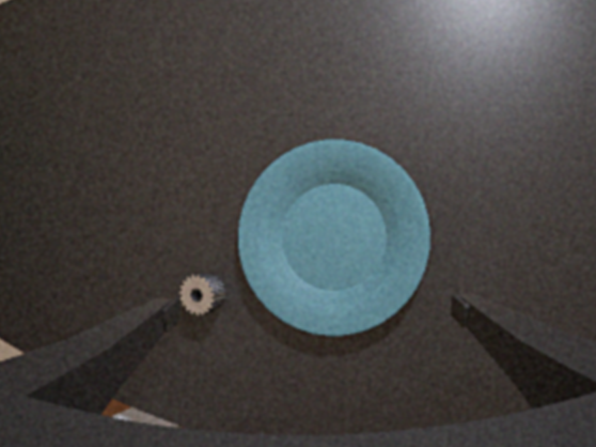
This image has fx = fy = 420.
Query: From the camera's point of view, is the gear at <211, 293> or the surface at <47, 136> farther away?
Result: The surface at <47, 136>
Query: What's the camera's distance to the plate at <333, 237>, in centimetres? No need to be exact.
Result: Around 31 centimetres
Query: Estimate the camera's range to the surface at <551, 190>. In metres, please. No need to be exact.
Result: Around 0.26 metres
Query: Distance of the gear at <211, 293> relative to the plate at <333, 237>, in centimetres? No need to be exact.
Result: Around 10 centimetres
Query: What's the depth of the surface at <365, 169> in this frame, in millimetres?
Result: Around 296 millimetres
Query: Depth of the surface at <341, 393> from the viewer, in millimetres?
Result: Around 306 millimetres
